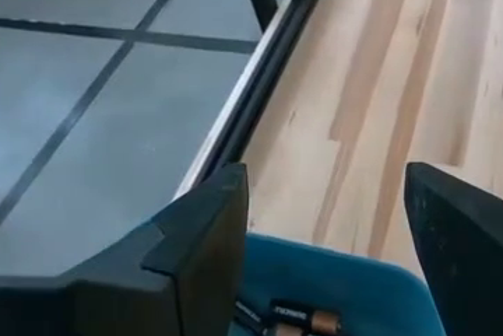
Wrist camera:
**Camera frame question: should the TCP go up or down to point at the teal bin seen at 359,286?
[1] down
[2] up**
1

**The distance from the gripper fingertips to the dark battery seen at 291,312 is what?
[1] 11 centimeters
[2] 21 centimeters**
2

**Sideways adjustment for the teal bin?
[1] right: 3 centimeters
[2] left: 3 centimeters**
1

**Tell me the distance between the camera and the teal bin.
[1] 26 centimeters
[2] 55 centimeters**
1

